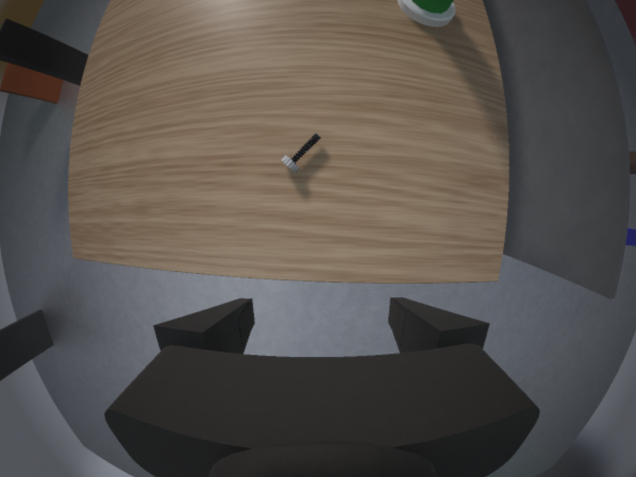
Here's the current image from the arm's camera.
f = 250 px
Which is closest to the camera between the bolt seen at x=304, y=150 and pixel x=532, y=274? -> When the bolt seen at x=304, y=150 and pixel x=532, y=274 are compared by distance to the camera, the closer is the bolt seen at x=304, y=150.
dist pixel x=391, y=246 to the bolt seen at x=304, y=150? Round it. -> The estimated distance from the bolt seen at x=304, y=150 to pixel x=391, y=246 is 16 cm.
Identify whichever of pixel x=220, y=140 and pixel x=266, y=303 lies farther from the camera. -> In this photo, of pixel x=220, y=140 and pixel x=266, y=303, the more distant one is pixel x=266, y=303.
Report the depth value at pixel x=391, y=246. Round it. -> As far as I can tell, pixel x=391, y=246 is 31 cm from the camera.
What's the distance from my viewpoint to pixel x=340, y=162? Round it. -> From the viewpoint of this photo, pixel x=340, y=162 is 30 cm away.
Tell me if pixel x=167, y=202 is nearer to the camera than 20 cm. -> no
